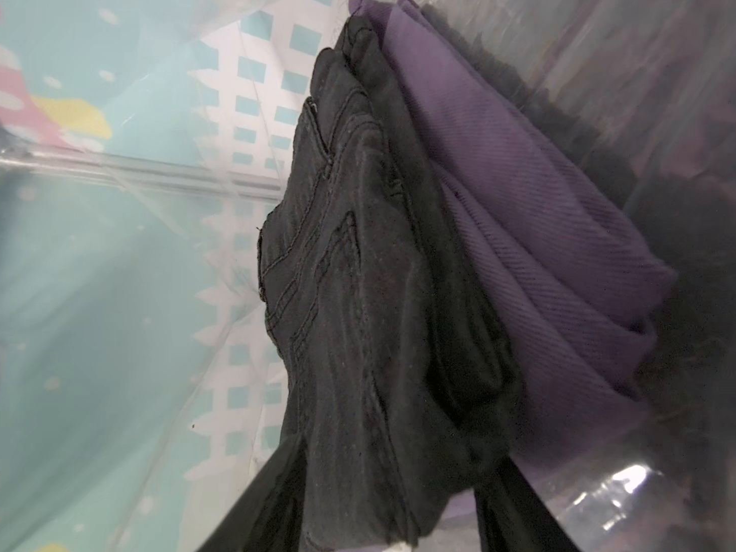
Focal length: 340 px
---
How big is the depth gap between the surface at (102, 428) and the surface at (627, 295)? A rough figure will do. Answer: Approximately 398 mm
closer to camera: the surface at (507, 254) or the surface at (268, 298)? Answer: The surface at (507, 254)
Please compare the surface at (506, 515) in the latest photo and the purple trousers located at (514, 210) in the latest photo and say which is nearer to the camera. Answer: The surface at (506, 515) in the latest photo
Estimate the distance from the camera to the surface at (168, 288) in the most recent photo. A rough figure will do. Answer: Approximately 548 mm
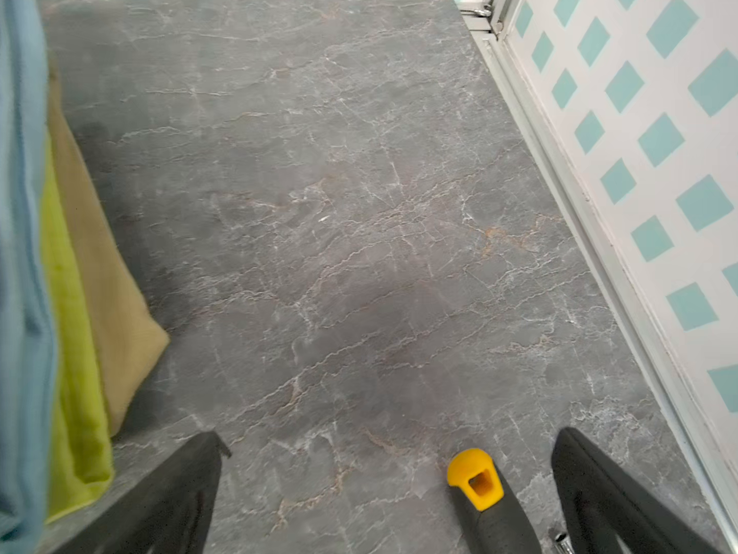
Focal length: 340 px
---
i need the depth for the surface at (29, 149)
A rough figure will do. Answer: Approximately 153 mm
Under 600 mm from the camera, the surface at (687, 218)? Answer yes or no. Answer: Yes
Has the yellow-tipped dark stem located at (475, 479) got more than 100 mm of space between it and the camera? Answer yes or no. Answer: Yes
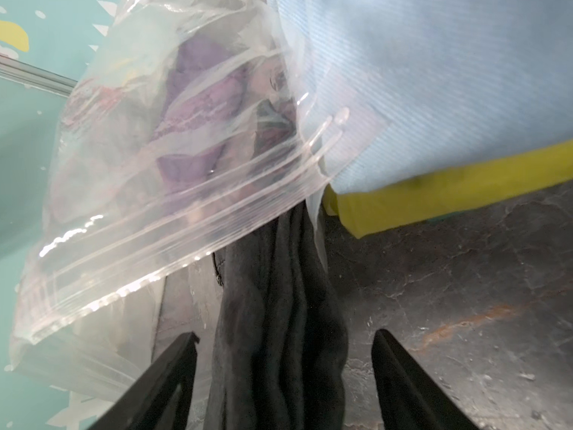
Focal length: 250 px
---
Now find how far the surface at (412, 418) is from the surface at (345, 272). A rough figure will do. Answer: Approximately 139 mm
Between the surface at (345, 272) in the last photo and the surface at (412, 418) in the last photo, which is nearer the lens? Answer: The surface at (412, 418) in the last photo
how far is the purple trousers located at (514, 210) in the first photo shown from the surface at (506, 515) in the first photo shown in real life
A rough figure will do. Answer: Approximately 78 mm
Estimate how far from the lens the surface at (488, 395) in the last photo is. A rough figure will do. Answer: Approximately 139 mm
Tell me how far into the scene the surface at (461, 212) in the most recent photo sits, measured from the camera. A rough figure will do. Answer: Approximately 153 mm
